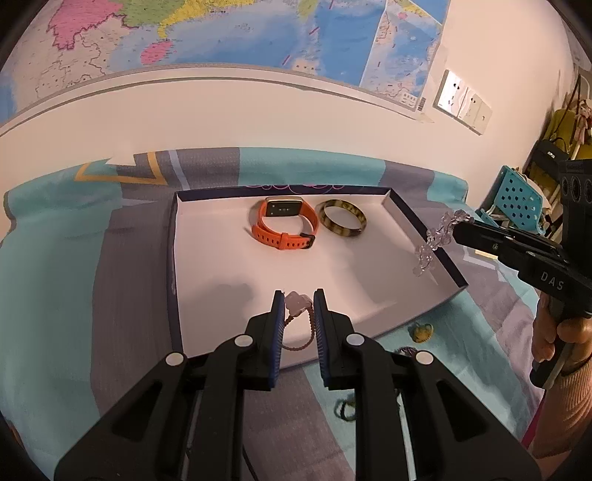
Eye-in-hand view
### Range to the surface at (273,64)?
21.8 cm.

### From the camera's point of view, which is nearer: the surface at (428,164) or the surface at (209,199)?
The surface at (209,199).

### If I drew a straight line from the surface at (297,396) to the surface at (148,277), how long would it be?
15.8 cm.

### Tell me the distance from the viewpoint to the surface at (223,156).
26.9 cm.

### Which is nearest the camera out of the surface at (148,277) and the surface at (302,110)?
The surface at (148,277).

